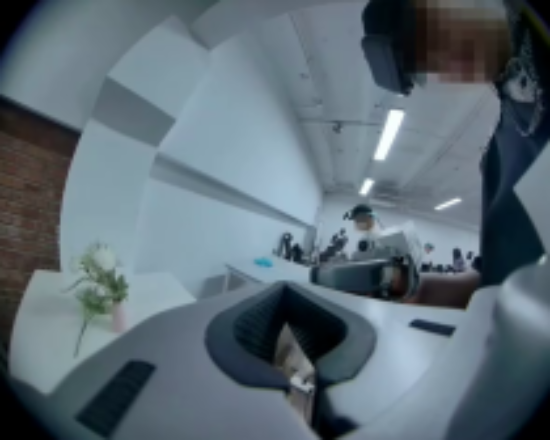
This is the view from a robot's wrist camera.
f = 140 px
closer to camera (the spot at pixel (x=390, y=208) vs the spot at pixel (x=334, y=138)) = spot at pixel (x=334, y=138)
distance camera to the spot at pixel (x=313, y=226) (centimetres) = 459
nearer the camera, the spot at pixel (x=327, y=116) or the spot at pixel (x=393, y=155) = spot at pixel (x=327, y=116)
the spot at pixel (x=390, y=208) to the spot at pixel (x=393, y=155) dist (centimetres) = 282
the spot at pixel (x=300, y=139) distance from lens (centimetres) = 246
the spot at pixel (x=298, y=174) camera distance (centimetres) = 264
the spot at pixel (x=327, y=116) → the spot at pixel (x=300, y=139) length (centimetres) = 67
